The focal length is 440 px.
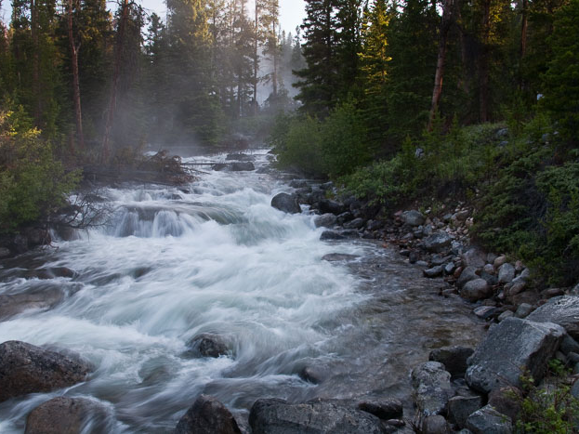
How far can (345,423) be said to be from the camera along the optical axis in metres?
4.42

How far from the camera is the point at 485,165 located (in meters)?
11.8

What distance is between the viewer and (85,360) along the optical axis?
6.58m

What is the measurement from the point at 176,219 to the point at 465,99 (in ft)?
45.8

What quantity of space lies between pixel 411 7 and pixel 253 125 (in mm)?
34275

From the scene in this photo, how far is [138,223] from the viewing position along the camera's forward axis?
47.2ft

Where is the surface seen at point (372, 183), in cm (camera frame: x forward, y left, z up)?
(1538, -289, 117)

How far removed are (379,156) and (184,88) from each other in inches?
948

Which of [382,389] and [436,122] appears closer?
[382,389]

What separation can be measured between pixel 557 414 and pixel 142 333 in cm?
647

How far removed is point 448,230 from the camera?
38.3ft

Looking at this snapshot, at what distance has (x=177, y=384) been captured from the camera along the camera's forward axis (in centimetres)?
615

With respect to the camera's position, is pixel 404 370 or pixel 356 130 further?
pixel 356 130

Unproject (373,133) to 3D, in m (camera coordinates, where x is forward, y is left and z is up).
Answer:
(20.83, -3.96, 3.98)

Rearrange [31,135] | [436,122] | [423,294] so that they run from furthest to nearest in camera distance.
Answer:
[436,122] > [31,135] > [423,294]

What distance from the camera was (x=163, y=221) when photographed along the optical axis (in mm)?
14544

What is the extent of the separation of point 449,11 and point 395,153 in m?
6.45

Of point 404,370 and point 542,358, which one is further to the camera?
point 404,370

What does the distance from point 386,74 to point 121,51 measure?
12.7 m

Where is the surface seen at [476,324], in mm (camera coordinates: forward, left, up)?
(7450, -3146, -1820)

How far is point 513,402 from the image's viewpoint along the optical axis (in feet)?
14.3

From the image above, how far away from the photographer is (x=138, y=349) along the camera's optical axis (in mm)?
7207

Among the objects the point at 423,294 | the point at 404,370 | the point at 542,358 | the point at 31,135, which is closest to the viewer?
the point at 542,358
